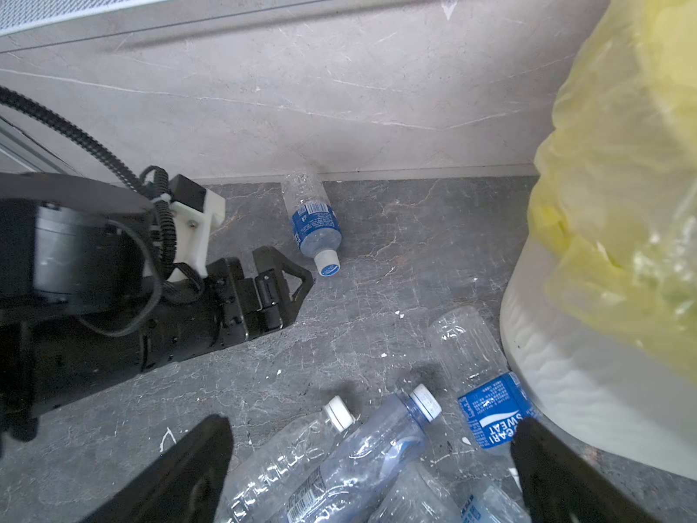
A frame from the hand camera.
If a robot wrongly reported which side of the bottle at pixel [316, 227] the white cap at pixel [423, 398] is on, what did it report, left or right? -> left
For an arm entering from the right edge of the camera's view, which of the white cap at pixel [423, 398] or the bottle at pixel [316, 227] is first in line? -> the white cap
